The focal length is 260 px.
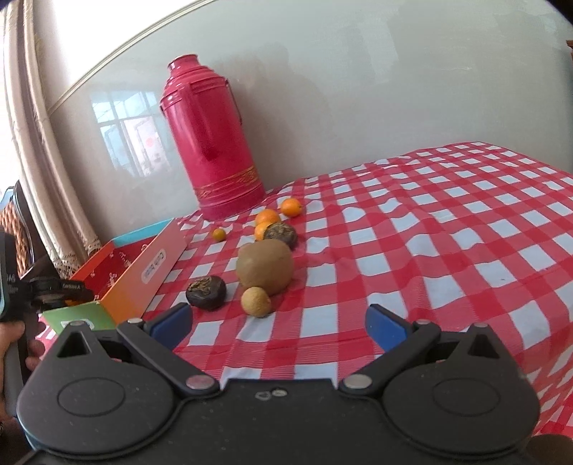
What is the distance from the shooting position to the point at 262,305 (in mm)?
228

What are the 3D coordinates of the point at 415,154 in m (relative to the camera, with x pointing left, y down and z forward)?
(-0.319, -0.210, 0.549)

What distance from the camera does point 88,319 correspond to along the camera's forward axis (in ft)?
0.81

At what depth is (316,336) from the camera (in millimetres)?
197

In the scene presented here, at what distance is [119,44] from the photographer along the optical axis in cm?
49.6

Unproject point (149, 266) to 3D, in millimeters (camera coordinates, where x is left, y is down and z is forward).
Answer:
(180, 32, 337)

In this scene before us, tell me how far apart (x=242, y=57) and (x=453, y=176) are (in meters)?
0.52

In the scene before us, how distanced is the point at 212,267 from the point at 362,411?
1.087 feet

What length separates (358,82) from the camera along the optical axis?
52.1cm

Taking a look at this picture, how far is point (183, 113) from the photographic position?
441 mm

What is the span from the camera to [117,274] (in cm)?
44.9

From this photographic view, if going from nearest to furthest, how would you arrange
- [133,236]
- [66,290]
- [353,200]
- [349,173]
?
1. [66,290]
2. [353,200]
3. [133,236]
4. [349,173]

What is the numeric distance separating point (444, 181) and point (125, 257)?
0.61 m

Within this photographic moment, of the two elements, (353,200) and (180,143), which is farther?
(180,143)

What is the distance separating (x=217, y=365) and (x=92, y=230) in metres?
0.80

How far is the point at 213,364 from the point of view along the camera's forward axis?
198 mm

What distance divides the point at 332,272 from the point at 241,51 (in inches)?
22.15

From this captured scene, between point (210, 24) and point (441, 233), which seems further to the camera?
point (210, 24)

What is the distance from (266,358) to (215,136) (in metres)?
0.42

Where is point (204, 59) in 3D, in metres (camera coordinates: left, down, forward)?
(0.185, -0.452, 0.522)

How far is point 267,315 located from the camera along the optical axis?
0.24 meters

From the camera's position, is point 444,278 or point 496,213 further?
point 496,213

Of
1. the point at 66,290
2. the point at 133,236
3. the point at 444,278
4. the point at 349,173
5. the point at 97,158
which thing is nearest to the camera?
the point at 444,278
